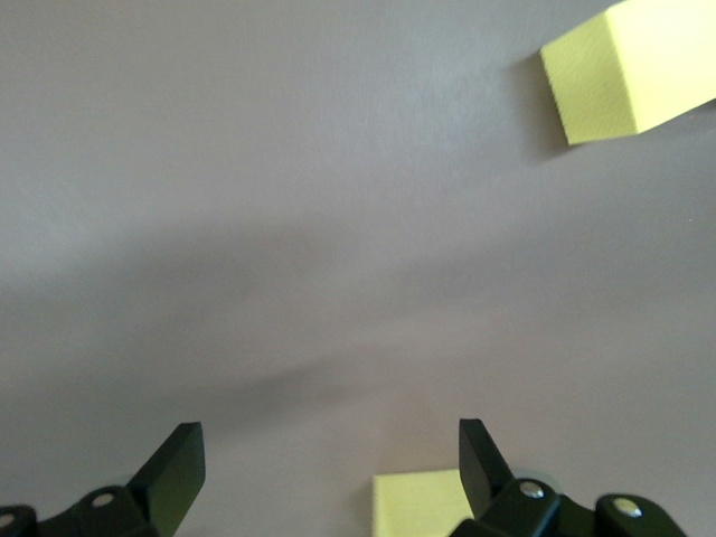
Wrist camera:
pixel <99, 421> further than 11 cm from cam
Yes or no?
Yes.
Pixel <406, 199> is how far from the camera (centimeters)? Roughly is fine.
26 cm.
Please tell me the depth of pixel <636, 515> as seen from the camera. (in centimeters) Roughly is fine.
9 cm.
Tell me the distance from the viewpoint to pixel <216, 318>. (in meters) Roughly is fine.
0.26 m.
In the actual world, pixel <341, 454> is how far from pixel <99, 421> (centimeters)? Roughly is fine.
15 cm.
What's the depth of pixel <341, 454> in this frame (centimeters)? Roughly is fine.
29 cm.
